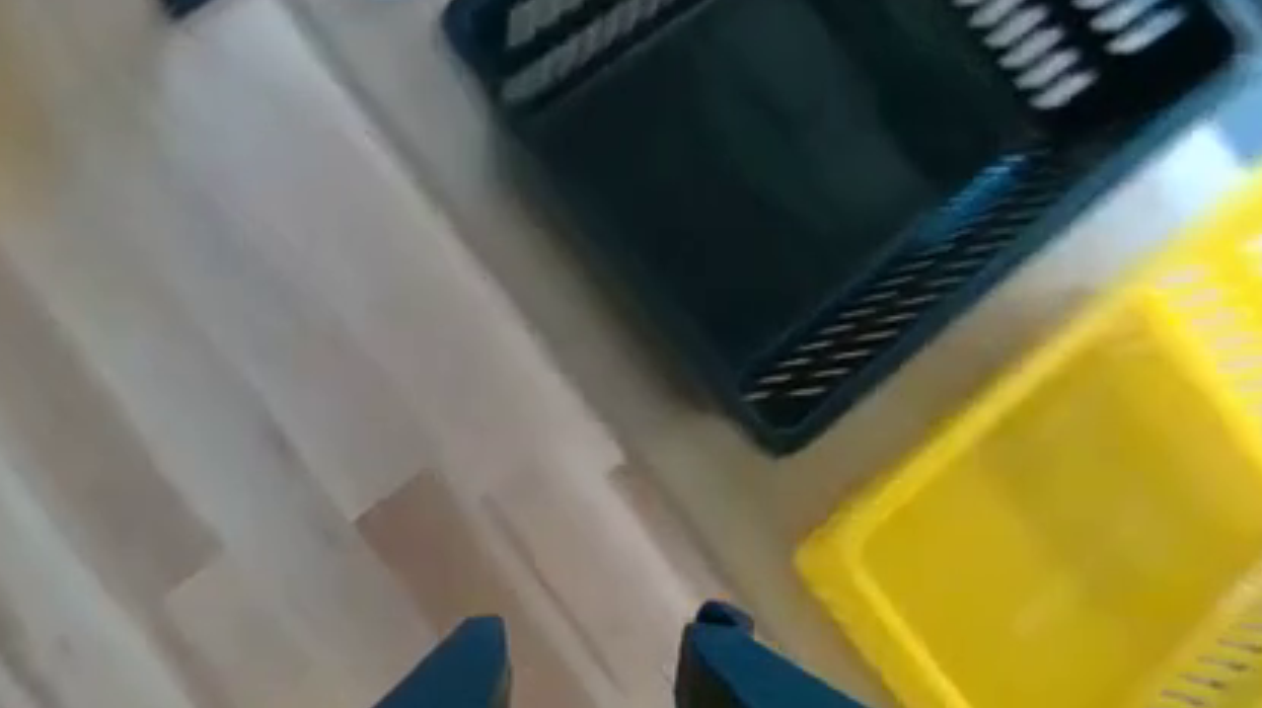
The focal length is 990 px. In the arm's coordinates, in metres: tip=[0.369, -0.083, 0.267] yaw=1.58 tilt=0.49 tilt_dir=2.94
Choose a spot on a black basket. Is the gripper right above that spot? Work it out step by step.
Black basket: at (822, 116)
Spot straight below the gripper: (453, 622)
Error right in the picture ≈ 0.089 m
Error up in the picture ≈ 0.136 m
Picture right, in the arm's axes = (cos(yaw), sin(yaw)) = (cos(1.58), sin(1.58)) = (-0.009, 1.000)
Picture up, in the arm's axes = (-sin(yaw), cos(yaw)) = (-1.000, -0.009)
Move = error right × picture right + error up × picture up = 0.089 × (-0.009, 1.000) + 0.136 × (-1.000, -0.009) = (-0.137, 0.088) m
Goal = tip + move = (0.369, -0.083) + (-0.137, 0.088) = (0.232, 0.005) m
Distance to move = √((-0.137)² + 0.088²) = 0.163 m
Lined up (within 0.02 m)? 0.163 ≥ 0.02, so no
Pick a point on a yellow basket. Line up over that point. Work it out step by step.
Yellow basket: at (1138, 584)
Spot straight below the gripper: (453, 622)
Error right in the picture ≈ 0.171 m
Error up in the picture ≈ 0.011 m
Picture right, in the arm's axes = (cos(yaw), sin(yaw)) = (cos(1.58), sin(1.58)) = (-0.009, 1.000)
Picture up, in the arm's axes = (-sin(yaw), cos(yaw)) = (-1.000, -0.009)
Move = error right × picture right + error up × picture up = 0.171 × (-0.009, 1.000) + 0.011 × (-1.000, -0.009) = (-0.013, 0.171) m
Goal = tip + move = (0.369, -0.083) + (-0.013, 0.171) = (0.356, 0.088) m
Distance to move = √((-0.013)² + 0.171²) = 0.171 m
Lined up already (within 0.02 m)? 0.171 ≥ 0.02, so no
